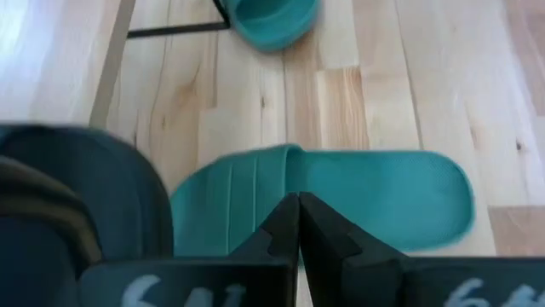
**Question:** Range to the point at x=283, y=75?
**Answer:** Roughly 29.9 cm.

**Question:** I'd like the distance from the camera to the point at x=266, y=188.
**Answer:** Roughly 20.7 cm.

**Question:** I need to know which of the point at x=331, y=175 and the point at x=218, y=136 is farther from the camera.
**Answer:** The point at x=218, y=136.

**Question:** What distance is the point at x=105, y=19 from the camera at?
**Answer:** Roughly 16.7 cm.

